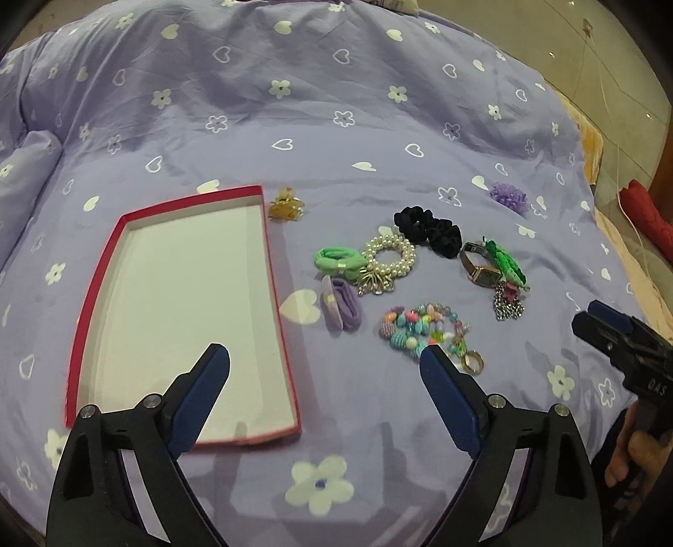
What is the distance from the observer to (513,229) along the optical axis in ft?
1.05

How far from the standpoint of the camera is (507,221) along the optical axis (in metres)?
0.33

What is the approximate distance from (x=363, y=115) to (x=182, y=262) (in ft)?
1.41

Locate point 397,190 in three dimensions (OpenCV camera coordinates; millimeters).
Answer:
(105, -125, 352)

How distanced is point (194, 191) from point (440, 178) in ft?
1.32

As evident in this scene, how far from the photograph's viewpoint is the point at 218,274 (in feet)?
0.83

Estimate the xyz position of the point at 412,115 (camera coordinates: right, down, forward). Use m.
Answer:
(0.188, -0.345, 0.455)

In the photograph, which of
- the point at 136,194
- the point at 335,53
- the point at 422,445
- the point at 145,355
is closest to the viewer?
the point at 422,445

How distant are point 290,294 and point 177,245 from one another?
0.16m

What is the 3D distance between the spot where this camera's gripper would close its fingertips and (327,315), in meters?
0.10

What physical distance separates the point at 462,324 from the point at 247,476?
225mm

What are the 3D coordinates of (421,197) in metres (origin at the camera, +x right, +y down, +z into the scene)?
(0.141, -0.116, 0.348)

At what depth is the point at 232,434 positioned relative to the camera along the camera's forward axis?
6.10 inches

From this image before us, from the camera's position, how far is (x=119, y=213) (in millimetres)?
304

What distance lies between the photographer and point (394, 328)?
8.46 inches

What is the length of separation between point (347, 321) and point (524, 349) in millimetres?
189

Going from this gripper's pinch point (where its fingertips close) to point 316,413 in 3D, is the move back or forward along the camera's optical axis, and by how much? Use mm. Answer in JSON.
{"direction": "forward", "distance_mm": 38}

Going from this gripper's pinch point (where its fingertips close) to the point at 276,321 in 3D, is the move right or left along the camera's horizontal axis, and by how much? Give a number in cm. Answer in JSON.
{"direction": "left", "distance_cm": 4.2}

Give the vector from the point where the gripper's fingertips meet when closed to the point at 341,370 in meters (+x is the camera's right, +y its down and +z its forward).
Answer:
(0.013, 0.038, 0.062)

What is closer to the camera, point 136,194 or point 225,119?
point 136,194

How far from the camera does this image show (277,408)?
17.1 centimetres

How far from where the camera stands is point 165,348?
7.74 inches

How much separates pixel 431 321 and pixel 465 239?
14.3cm

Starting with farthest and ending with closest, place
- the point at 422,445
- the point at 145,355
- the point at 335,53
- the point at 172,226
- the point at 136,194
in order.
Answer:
the point at 335,53, the point at 136,194, the point at 172,226, the point at 145,355, the point at 422,445

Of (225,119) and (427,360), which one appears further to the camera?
(225,119)

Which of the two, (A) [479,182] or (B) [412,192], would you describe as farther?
(A) [479,182]

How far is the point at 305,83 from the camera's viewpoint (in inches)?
16.10
